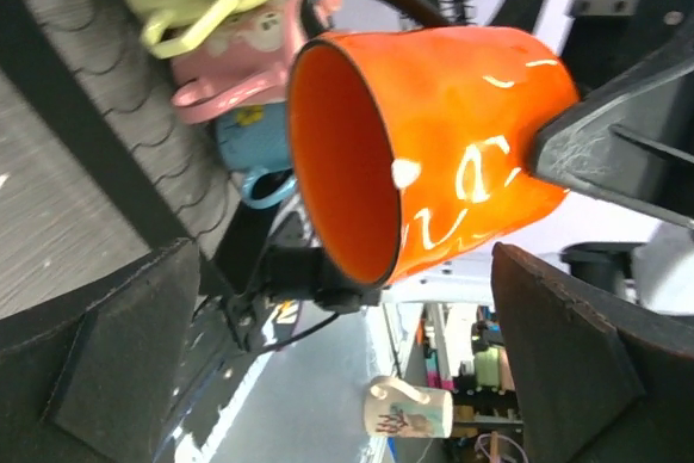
Would the gripper still be short of the blue mug @ 252,137 after advancing 20 centimetres in the direction it points? Answer yes or no.
yes

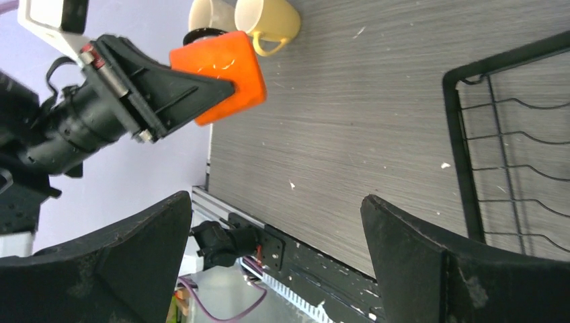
Would the gripper still be short of the yellow cup after advancing 70 centimetres in the direction it points? Answer yes or no.
no

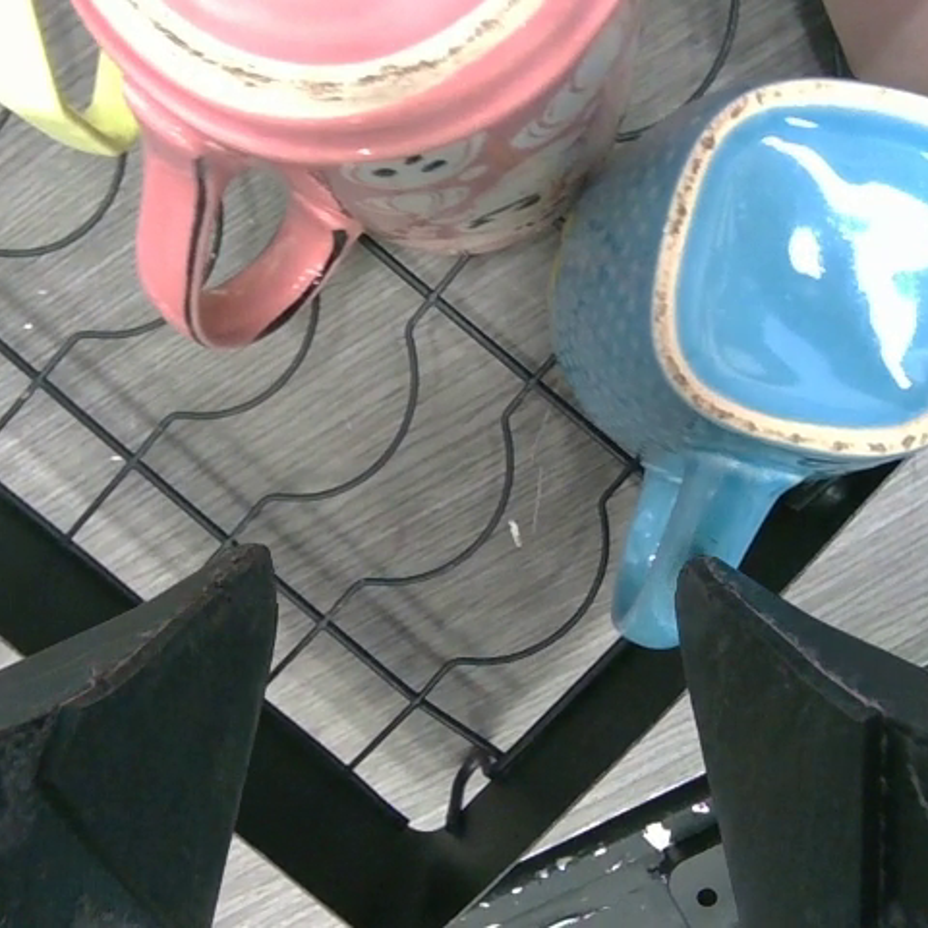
Would the gripper still be short of the yellow cup after advancing 7 centimetres in the direction it points? Answer yes or no.
yes

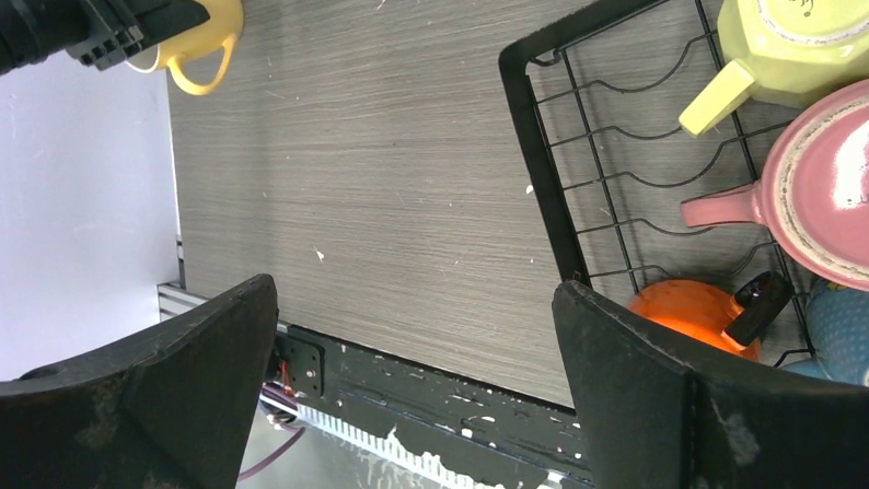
Would the gripper still be short of the blue mug @ 849,314 after advancing 5 centimetres in the direction it points? Answer yes or no.
no

